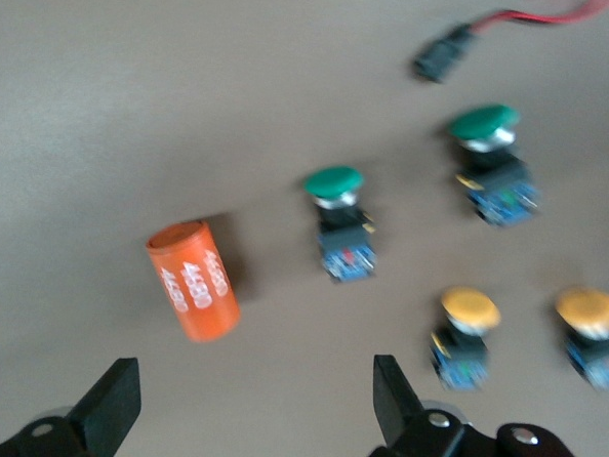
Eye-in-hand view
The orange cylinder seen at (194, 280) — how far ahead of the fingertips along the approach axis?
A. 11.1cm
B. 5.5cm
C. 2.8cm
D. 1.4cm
A.
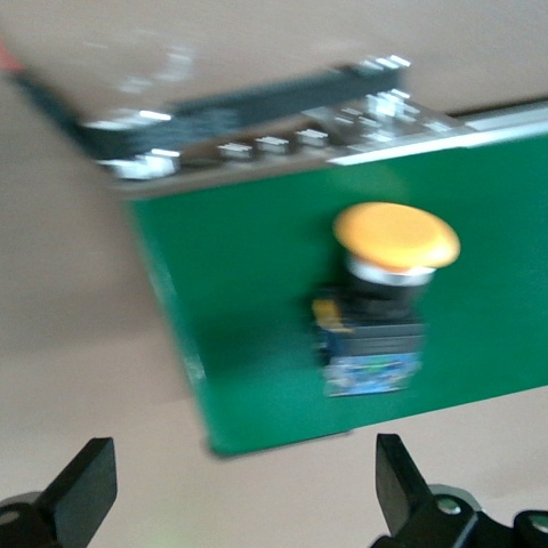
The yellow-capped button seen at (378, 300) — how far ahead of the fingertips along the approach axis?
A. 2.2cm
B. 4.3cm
A.
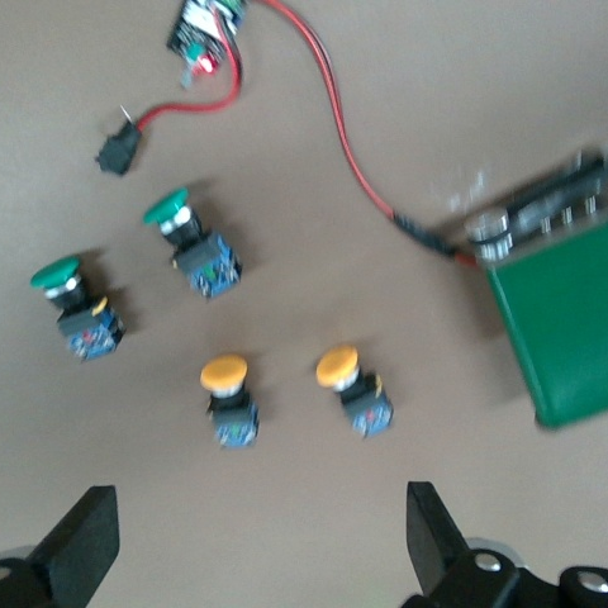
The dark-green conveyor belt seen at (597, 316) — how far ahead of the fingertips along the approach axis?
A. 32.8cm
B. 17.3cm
B.
